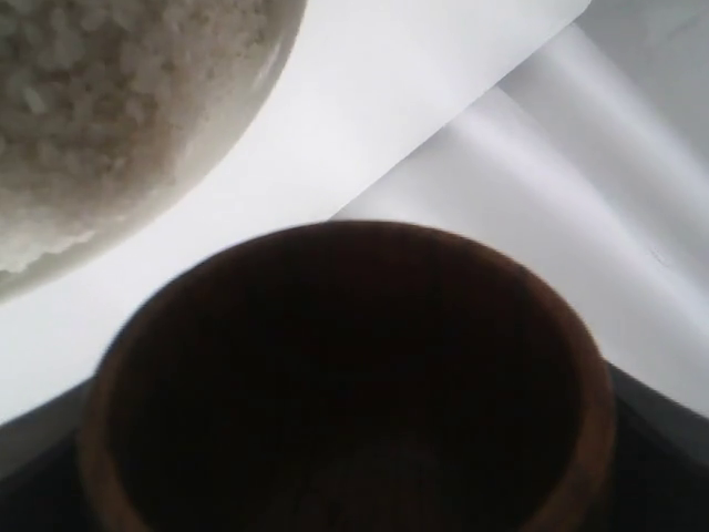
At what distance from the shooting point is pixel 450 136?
1.878 feet

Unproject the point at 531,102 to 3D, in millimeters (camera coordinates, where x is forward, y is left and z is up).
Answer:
(589, -190, 152)

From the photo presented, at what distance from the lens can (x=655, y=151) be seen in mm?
584

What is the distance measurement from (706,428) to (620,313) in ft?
1.64

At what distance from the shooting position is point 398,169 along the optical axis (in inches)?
22.01

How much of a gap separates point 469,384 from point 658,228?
52.7 cm

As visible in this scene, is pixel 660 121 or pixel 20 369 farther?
pixel 660 121

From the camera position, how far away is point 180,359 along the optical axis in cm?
9.8

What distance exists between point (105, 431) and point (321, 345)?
5.3cm

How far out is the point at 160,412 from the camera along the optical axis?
9.3cm

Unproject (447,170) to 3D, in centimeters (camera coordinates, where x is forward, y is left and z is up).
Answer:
(56.1, -9.6, 7.6)

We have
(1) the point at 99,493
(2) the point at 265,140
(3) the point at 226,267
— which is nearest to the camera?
(1) the point at 99,493

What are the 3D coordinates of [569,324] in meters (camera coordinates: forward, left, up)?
(0.087, -0.034, -0.013)

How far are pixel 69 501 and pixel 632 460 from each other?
0.253ft

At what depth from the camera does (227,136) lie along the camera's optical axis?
0.14 metres

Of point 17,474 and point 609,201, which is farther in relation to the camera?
point 609,201

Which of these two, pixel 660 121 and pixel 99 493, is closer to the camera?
pixel 99 493

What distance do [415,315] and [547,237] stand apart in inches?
18.31

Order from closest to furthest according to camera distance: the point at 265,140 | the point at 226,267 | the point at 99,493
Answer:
the point at 99,493
the point at 226,267
the point at 265,140

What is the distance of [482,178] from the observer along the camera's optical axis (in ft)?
1.83

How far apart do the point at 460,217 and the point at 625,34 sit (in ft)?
1.04

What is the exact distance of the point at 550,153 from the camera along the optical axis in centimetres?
57.1

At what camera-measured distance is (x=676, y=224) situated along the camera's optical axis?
562 millimetres
